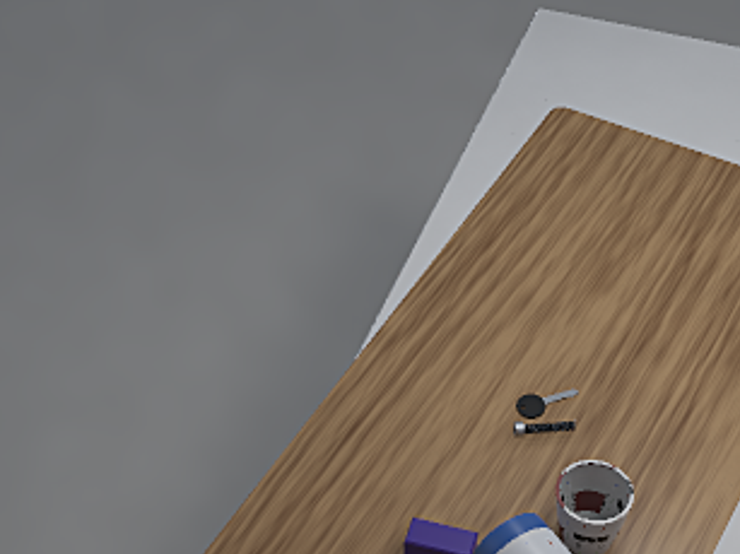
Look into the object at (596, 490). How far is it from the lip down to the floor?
5cm
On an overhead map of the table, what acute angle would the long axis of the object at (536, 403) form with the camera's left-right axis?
28 deg
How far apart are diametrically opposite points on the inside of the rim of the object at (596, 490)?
5cm
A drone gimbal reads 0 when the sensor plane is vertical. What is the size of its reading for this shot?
45 deg
